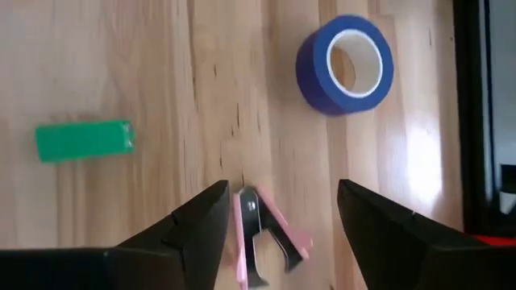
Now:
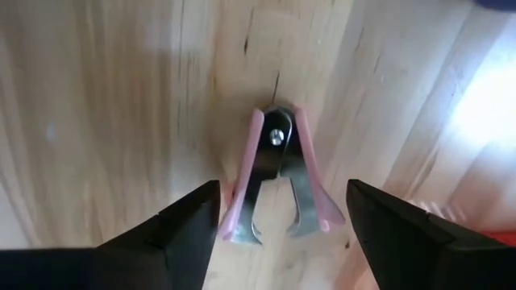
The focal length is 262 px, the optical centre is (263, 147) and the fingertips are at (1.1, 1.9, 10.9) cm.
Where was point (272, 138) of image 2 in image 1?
[248, 207]
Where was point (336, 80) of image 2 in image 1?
[274, 166]
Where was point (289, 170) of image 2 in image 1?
[266, 224]
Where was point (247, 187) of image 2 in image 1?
[245, 244]
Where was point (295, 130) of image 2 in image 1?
[260, 198]
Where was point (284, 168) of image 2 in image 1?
[262, 224]
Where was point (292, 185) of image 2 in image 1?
[271, 234]
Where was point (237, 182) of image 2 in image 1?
[237, 245]
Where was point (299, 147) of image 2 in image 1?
[267, 208]
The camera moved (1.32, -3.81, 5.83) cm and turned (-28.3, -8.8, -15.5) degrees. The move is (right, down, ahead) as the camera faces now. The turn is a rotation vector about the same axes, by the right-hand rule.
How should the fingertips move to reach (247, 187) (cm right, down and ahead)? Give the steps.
Same point in image 1: (245, 244)
Lens distortion: small
Without the rotation = (245, 244) rotated by (28.3, 8.8, 15.5) degrees = (279, 109)
Shift in y = 109 − 187 = -78 px
Pixels from centre = 109 − 147 = -38 px
Depth = (focal length × move down − pixels from centre × move ahead) / shift = (262 × (-3.81) − (-38) × 5.83) / (-78) = (-998.22 − (-221.54)) / (-78) = -776.68 / (-78) = 10.0 cm
Right of the camera = (x − centre x) × depth / focal length = (247 − 263) × 10.0 / 262 = -0.6 cm
Down from the camera = (y − centre y) × depth / focal length = (187 − 147) × 10.0 / 262 = 1.5 cm
From the fingertips = (right, down, depth) − fingertips = (-0.6, 1.5, 10.0) − (1.1, 1.9, 10.9) = (-1.7, -0.4, -0.9) cm
Between the fingers? yes
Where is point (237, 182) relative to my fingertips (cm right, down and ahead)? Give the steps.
Same point in image 1: (237, 245)
Lens distortion: small
Without the rotation = (237, 245) rotated by (28.3, 8.8, 15.5) degrees = (271, 108)
Shift in y = 108 − 182 = -74 px
Pixels from centre = 108 − 147 = -39 px
Depth = (focal length × move down − pixels from centre × move ahead) / shift = (262 × (-3.81) − (-39) × 5.83) / (-74) = (-998.22 − (-227.37)) / (-74) = -770.85 / (-74) = 10.4 cm
Right of the camera = (x − centre x) × depth / focal length = (237 − 263) × 10.4 / 262 = -1.0 cm
Down from the camera = (y − centre y) × depth / focal length = (182 − 147) × 10.4 / 262 = 1.4 cm
From the fingertips = (right, down, depth) − fingertips = (-1.0, 1.4, 10.4) − (1.1, 1.9, 10.9) = (-2.1, -0.5, -0.5) cm
Between the fingers? maybe
